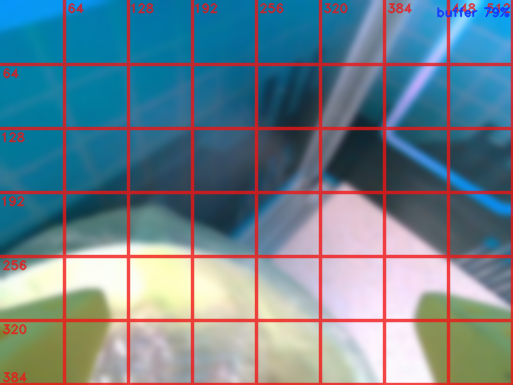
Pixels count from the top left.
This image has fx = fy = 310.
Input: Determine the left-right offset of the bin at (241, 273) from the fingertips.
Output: It comes to 1.2 cm left.
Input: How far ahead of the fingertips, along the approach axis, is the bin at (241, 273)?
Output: Estimated 7.7 cm.
